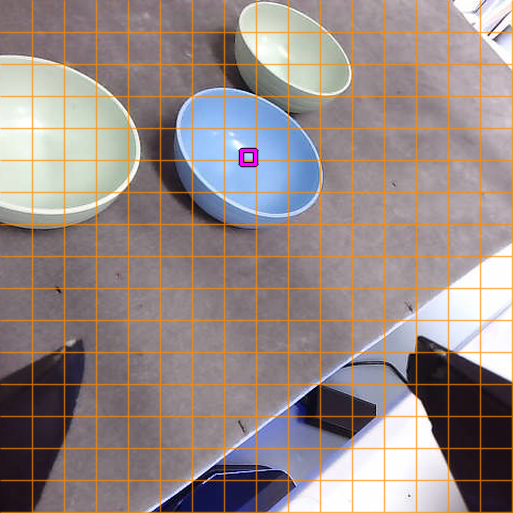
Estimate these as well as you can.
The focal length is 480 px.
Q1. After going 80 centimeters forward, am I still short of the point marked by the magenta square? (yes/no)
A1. no

